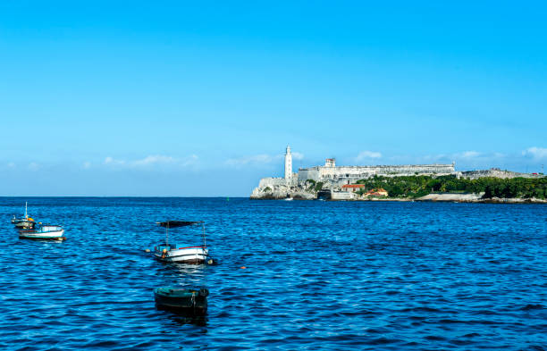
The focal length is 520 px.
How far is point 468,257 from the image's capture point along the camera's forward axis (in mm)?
40625

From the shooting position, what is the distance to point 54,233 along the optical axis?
54.3 m

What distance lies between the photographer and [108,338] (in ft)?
59.5

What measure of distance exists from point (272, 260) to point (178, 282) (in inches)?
423

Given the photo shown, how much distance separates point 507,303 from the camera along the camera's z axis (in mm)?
23734

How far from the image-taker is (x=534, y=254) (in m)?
42.3

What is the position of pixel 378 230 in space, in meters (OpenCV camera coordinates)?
(14.14, 7.46, 70.06)

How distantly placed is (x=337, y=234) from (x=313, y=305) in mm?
40801

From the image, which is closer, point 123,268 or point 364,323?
point 364,323

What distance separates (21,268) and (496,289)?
29.3 meters

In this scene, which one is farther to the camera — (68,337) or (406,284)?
(406,284)

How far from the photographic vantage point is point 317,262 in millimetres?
37750

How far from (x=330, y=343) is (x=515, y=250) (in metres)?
34.2

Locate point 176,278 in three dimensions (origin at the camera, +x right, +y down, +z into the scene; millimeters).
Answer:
(-5854, 6205, 31422)

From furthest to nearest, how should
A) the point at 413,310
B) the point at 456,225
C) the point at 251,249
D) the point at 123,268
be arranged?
the point at 456,225 > the point at 251,249 > the point at 123,268 > the point at 413,310

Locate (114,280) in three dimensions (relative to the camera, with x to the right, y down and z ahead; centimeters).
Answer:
(-903, 601, 2964)

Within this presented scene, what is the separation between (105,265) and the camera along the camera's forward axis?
3600 centimetres

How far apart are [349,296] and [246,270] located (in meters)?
10.3

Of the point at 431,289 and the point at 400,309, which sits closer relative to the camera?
the point at 400,309

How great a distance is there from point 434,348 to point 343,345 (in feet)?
9.71

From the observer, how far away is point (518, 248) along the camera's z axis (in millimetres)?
47156

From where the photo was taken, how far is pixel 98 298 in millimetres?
24547

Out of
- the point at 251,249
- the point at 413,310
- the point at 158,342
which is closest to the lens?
the point at 158,342
